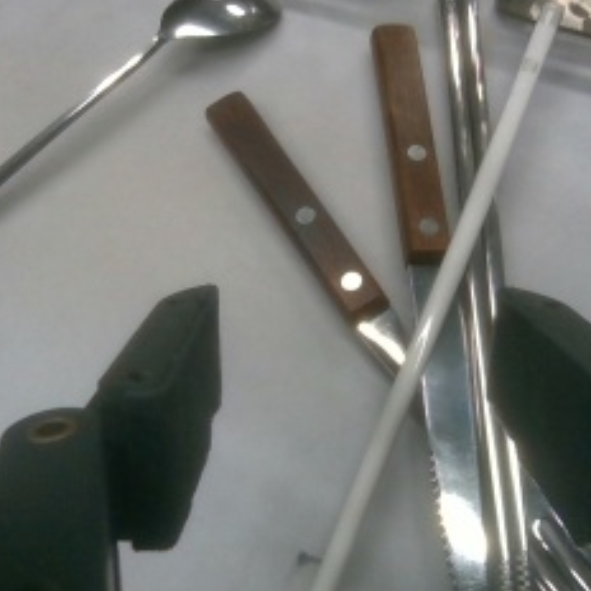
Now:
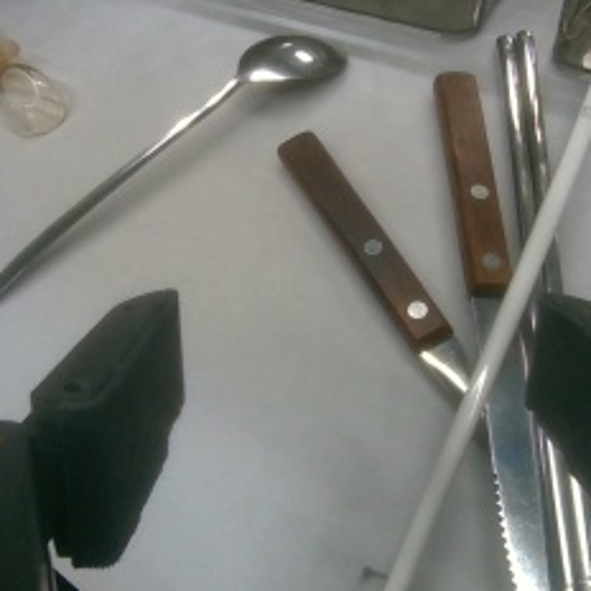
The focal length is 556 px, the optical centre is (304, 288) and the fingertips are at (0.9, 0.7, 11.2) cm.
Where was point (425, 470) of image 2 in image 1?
[362, 446]
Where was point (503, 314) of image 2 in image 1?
[439, 282]
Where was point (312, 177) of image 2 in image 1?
[241, 140]
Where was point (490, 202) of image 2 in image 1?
[428, 164]
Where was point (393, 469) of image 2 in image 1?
[330, 450]
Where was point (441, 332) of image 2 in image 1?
[377, 303]
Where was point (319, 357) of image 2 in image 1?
[251, 335]
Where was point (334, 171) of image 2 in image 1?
[266, 135]
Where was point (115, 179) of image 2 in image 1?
[33, 147]
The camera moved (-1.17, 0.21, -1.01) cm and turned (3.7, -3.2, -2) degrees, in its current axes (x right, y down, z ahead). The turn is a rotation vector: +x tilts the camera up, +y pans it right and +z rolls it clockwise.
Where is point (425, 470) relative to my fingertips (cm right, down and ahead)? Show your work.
In image 1: (362, 446)
Lens distortion: small
Without the rotation = (362, 446) rotated by (-3.7, 3.2, 2) degrees = (389, 489)
Parallax in x = 389 − 425 = -36 px
Pixels from centre = 389 − 304 = 85 px
Depth = (focal length × move right − pixels from centre × move ahead) / parallax = (556 × (-1.17) − 85 × (-1.01)) / (-36) = (-650.52 − (-85.85)) / (-36) = -564.67 / (-36) = 15.7 cm
Right of the camera = (x − centre x) × depth / focal length = (425 − 304) × 15.7 / 556 = 3.4 cm
Down from the camera = (y − centre y) × depth / focal length = (470 − 288) × 15.7 / 556 = 5.1 cm
Offset = (right, down, depth) − fingertips = (3.4, 5.1, 15.7) − (0.9, 0.7, 11.2) = (2.5, 4.4, 4.5) cm
Between the fingers? no
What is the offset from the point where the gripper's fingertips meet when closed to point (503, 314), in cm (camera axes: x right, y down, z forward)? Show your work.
In image 1: (439, 282)
Lens distortion: small
Without the rotation = (439, 282) rotated by (-3.7, 3.2, 2) degrees = (472, 323)
Parallax in x = 472 − 503 = -31 px
Pixels from centre = 472 − 304 = 168 px
Depth = (focal length × move right − pixels from centre × move ahead) / parallax = (556 × (-1.17) − 168 × (-1.01)) / (-31) = (-650.52 − (-169.68)) / (-31) = -480.84 / (-31) = 15.5 cm
Right of the camera = (x − centre x) × depth / focal length = (503 − 304) × 15.5 / 556 = 5.5 cm
Down from the camera = (y − centre y) × depth / focal length = (314 − 288) × 15.5 / 556 = 0.7 cm
Offset = (right, down, depth) − fingertips = (5.5, 0.7, 15.5) − (0.9, 0.7, 11.2) = (4.6, 0.0, 4.3) cm
Between the fingers? no
